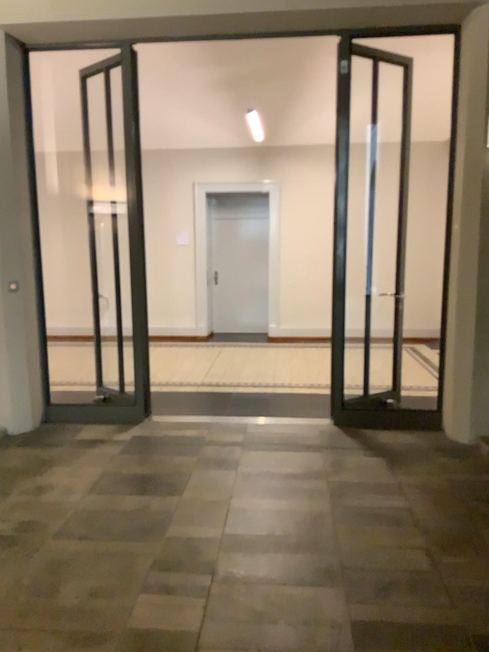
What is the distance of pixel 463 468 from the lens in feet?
12.0

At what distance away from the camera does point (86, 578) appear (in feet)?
8.15

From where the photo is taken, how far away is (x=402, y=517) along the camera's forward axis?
3.01 m

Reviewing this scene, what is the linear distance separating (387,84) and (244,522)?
12.1 ft

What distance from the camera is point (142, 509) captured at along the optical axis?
10.2 ft

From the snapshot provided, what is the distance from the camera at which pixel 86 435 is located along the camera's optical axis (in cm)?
432

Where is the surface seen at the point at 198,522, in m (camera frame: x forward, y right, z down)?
(2.97, -0.25, 1.13)

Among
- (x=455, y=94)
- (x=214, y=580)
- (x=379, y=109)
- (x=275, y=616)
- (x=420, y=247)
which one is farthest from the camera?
(x=420, y=247)

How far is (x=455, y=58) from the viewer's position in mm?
3881

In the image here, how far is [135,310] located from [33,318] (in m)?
0.82

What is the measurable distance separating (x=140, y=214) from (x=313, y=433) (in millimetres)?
2303

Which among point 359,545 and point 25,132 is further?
point 25,132

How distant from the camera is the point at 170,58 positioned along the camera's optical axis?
446cm

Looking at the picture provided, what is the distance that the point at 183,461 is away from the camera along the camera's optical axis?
381cm

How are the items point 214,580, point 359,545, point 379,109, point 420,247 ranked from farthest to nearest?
1. point 420,247
2. point 379,109
3. point 359,545
4. point 214,580

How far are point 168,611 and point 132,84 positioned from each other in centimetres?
378

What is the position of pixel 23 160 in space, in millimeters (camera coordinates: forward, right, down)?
(4199, -1729, -1241)

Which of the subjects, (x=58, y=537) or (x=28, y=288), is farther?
(x=28, y=288)

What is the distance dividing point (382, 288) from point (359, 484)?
6.61 ft

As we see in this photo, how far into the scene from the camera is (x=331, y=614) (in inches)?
87.9

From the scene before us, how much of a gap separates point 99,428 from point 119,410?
33 cm

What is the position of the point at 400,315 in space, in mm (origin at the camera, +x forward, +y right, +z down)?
(4824, 1408, -27)

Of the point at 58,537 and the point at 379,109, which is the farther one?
the point at 379,109
